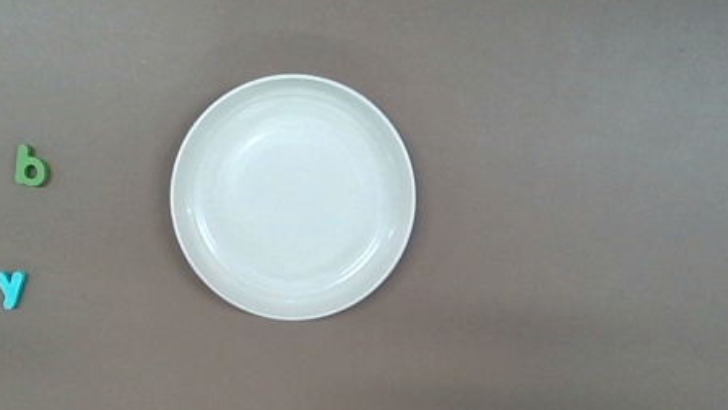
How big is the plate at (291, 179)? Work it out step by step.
Real size ≈ 19.9 cm
Opposite edges: (293, 75), (293, 319)
Size in pixels = 319 − 75 = 244 px
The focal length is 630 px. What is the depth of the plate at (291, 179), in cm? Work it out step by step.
Distance = focal length × real size / size in pixels = 630 × 19.9 / 244 = 51.4 cm
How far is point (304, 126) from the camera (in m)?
0.516
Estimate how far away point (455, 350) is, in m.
0.563
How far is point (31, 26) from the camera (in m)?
0.501
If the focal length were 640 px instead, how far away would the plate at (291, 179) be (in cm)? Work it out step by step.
Distance = focal length × real size / size in pixels = 640 × 19.9 / 244 = 52.2 cm
